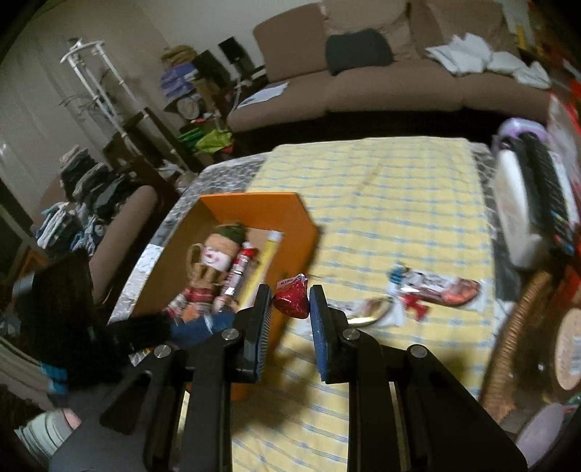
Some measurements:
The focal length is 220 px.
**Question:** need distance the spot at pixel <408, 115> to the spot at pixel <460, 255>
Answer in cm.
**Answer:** 76.8 cm

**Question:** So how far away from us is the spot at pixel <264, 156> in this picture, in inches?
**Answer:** 25.5 in

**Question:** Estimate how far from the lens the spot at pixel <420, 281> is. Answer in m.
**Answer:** 0.254 m

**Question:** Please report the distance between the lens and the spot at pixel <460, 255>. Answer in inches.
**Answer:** 9.8 in

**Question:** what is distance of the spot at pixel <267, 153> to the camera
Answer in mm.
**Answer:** 653 mm

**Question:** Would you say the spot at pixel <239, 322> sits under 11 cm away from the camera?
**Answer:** yep

